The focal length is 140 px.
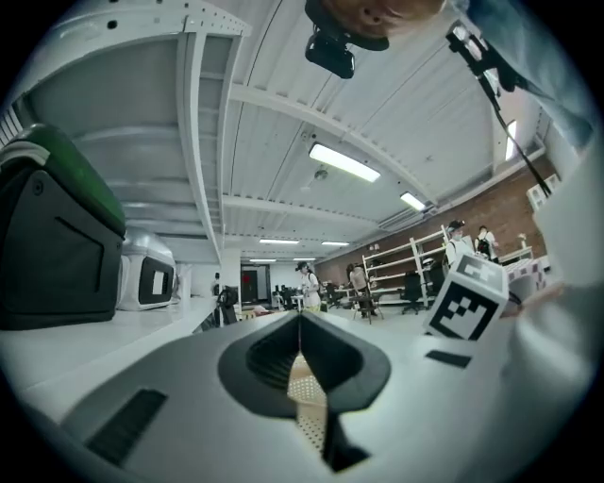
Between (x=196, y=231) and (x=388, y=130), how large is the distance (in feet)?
8.12

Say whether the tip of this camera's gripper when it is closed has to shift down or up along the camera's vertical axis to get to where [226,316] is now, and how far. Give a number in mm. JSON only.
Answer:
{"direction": "down", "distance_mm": 448}

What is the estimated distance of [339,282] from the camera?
5551mm

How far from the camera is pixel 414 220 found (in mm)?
3849

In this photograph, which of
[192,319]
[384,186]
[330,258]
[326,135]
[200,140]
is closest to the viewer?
[192,319]

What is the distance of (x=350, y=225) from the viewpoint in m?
4.50

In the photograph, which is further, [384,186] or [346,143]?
[384,186]

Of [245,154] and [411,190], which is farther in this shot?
[411,190]

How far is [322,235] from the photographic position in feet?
16.62

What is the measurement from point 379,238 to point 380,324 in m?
3.29

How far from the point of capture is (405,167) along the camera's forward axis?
2147 mm

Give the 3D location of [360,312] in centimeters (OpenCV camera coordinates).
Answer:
(183.1, 218.9, 389.4)

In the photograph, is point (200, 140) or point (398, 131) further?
point (398, 131)

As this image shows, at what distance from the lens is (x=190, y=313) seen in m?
0.30

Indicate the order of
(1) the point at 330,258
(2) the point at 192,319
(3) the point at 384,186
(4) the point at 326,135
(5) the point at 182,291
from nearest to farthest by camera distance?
(2) the point at 192,319 → (5) the point at 182,291 → (4) the point at 326,135 → (3) the point at 384,186 → (1) the point at 330,258

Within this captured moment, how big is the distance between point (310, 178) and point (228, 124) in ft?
5.02

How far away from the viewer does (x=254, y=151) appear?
1728 mm

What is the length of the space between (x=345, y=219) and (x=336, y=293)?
339.5 centimetres

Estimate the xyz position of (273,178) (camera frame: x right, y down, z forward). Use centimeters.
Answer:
(-47.9, -107.9, 229.9)

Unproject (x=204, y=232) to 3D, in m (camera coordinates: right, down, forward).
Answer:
(-0.560, -0.052, 0.730)

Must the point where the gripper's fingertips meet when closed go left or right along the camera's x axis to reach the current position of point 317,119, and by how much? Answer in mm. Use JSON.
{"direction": "right", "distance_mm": 164}

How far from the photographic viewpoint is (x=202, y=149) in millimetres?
625

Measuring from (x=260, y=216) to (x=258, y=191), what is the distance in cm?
92.5

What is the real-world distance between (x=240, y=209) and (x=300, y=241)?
2.51 metres

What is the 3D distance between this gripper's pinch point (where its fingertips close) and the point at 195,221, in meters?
0.74

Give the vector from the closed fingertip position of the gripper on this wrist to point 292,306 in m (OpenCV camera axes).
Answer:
(-0.346, 2.377, 4.926)

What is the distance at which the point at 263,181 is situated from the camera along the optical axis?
233.5cm
